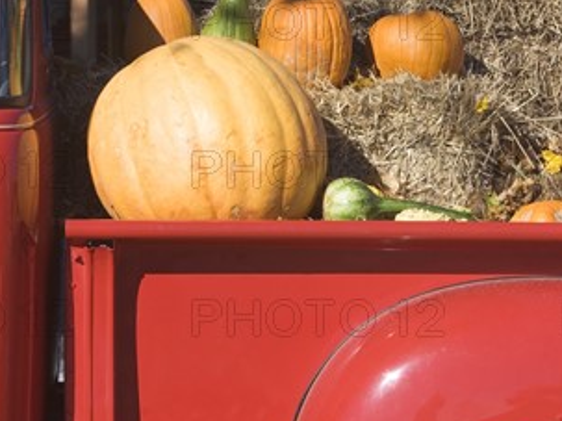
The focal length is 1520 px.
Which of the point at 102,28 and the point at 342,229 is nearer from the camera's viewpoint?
the point at 342,229

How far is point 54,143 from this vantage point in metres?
4.23

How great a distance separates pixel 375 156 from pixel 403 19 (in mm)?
652

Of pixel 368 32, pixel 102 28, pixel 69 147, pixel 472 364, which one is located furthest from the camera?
pixel 102 28

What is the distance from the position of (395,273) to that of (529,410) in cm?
47

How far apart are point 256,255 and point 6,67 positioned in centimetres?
80

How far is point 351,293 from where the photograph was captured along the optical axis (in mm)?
3747

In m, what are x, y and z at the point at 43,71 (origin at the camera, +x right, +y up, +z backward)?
(-0.62, 0.37, -4.05)

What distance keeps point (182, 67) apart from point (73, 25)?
7120 millimetres

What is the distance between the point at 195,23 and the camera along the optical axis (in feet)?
17.0

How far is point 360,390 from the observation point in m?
3.65

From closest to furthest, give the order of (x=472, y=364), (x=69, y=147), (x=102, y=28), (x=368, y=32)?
(x=472, y=364)
(x=69, y=147)
(x=368, y=32)
(x=102, y=28)

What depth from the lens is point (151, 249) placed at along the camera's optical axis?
375 centimetres

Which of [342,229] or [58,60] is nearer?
[342,229]

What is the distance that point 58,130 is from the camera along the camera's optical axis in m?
4.35

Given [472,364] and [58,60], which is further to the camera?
[58,60]

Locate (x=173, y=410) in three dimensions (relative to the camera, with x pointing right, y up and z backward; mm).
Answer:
(-269, -501, -3815)

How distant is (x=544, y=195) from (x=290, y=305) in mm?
1281

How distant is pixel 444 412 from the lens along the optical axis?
3.60m

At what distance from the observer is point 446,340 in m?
3.65

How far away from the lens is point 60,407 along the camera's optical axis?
4.07m

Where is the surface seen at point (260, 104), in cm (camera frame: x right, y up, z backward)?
(-5, 28, -402)

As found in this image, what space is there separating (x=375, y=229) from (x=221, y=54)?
0.77 m
